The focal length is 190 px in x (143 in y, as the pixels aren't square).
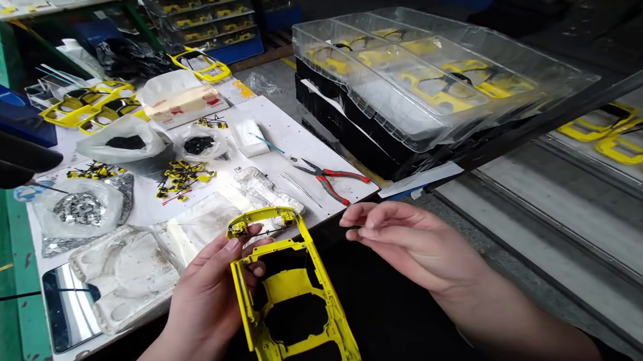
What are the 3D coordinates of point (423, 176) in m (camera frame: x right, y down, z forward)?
(0.371, -0.017, 0.734)

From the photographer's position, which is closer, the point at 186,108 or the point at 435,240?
the point at 435,240

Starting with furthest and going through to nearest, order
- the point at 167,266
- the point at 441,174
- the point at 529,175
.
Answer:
the point at 529,175, the point at 441,174, the point at 167,266

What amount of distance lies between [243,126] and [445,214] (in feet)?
4.033

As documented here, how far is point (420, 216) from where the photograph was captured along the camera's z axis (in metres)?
0.219

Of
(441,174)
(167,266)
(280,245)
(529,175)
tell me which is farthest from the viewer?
(529,175)

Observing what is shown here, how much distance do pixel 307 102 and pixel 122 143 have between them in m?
0.608

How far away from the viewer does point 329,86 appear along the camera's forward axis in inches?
22.96

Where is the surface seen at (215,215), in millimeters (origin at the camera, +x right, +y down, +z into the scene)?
(-197, 86, 339)

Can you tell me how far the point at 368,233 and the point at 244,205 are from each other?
24.3 cm

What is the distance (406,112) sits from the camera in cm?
39.6

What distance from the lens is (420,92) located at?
50.5 cm

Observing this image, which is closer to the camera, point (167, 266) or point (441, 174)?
point (167, 266)

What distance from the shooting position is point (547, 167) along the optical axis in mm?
864

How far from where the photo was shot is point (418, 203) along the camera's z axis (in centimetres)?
121.9

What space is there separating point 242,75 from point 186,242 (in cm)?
185.5

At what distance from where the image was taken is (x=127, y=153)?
0.317 m

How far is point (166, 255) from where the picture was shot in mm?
282

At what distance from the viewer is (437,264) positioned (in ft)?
0.606

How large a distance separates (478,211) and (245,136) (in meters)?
1.204

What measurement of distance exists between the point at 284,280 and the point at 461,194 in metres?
1.200

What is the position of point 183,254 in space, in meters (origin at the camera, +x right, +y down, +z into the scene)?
(-0.226, 0.160, 0.292)

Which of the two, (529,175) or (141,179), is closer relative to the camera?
(141,179)
